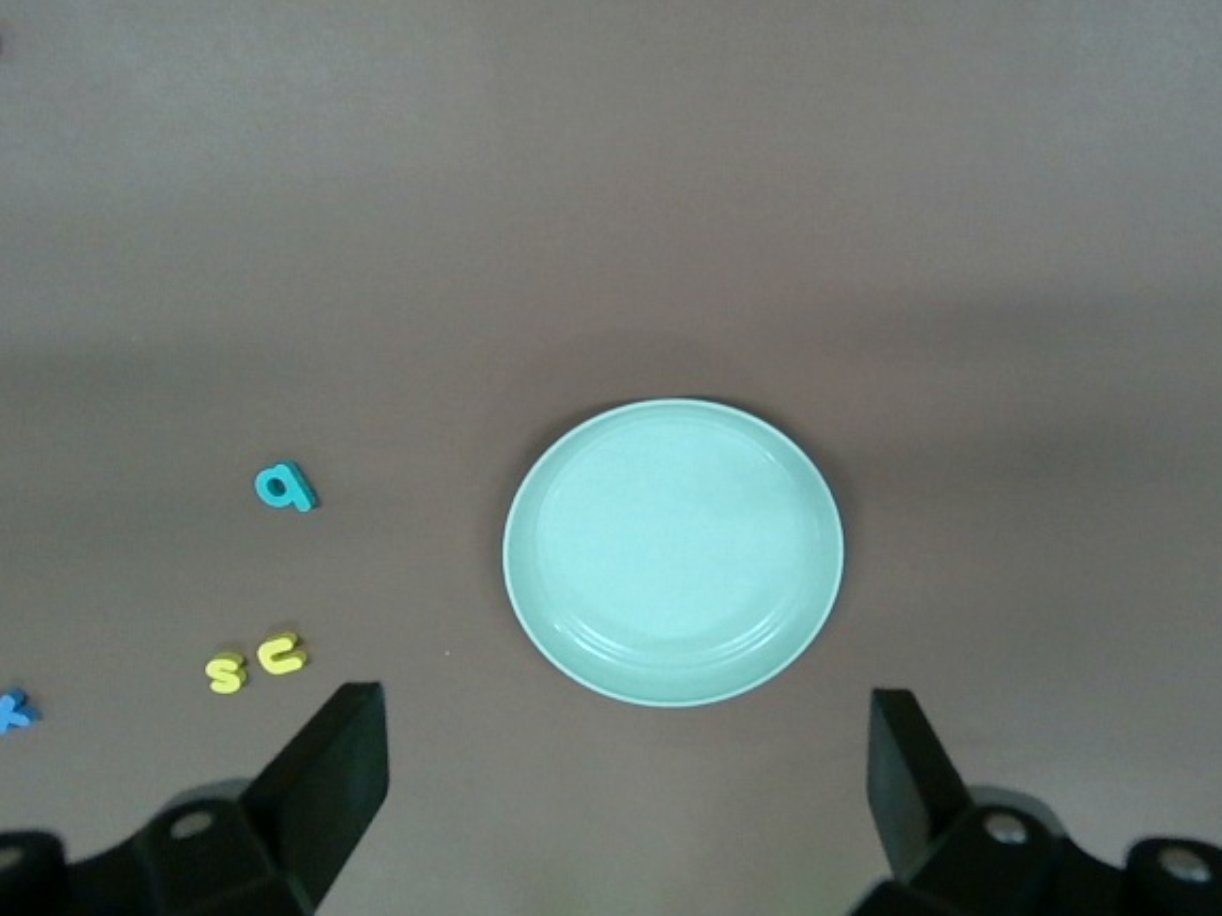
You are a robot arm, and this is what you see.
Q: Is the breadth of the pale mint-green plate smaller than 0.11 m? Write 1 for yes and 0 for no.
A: 0
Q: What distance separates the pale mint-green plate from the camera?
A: Around 0.500 m.
